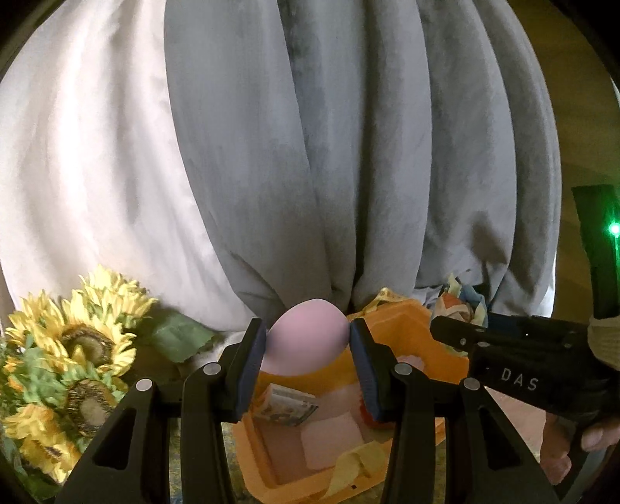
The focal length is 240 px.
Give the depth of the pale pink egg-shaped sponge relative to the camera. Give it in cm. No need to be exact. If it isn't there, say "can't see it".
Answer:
12
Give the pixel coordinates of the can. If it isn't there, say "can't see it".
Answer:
can't see it
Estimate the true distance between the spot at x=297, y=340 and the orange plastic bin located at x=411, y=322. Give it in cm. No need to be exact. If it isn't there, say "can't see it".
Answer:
28
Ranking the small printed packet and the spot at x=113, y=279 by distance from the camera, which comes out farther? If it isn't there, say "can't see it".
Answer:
small printed packet
